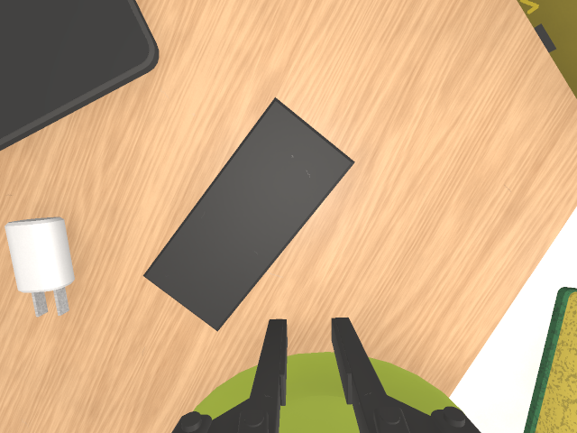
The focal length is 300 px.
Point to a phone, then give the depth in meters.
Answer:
[66, 58], 0.149 meters

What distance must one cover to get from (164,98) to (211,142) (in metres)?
0.033

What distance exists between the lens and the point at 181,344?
17.8 centimetres

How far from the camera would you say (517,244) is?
162 millimetres

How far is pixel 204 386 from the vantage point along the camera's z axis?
0.181 m

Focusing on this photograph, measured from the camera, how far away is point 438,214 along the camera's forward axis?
0.161 m

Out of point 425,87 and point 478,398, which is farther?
point 478,398

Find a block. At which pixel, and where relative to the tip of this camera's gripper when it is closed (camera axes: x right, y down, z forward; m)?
(248, 215), offset (-0.024, -0.049, -0.016)

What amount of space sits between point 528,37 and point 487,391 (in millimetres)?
193

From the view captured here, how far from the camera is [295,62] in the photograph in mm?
153

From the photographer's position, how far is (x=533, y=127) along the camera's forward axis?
0.153 metres

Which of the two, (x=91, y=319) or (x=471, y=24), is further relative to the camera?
(x=91, y=319)

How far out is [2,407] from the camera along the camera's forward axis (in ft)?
0.618

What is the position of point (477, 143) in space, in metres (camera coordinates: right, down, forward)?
(0.098, -0.038, 0.155)

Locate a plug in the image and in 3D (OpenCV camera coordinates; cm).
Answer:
(41, 260), at (-12.8, 2.3, 15.5)

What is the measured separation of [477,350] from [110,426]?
8.96 inches

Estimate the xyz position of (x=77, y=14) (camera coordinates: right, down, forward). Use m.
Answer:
(-0.104, -0.099, 0.146)

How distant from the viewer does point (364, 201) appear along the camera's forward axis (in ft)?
0.530

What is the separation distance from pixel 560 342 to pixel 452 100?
141 millimetres
